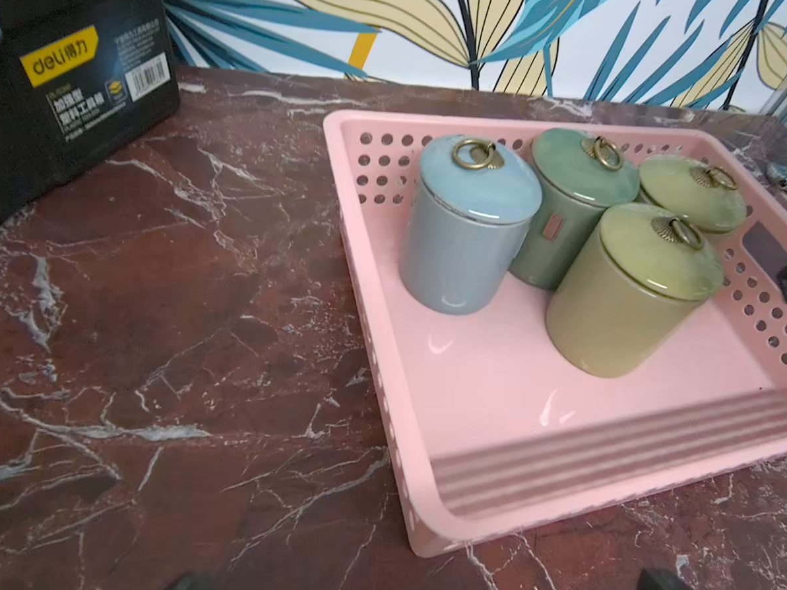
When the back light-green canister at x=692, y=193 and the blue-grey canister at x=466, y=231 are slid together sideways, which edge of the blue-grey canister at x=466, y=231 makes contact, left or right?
right
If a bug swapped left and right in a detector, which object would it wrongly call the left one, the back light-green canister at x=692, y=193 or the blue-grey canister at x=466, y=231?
the back light-green canister
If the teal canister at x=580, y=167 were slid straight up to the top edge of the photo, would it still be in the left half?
no
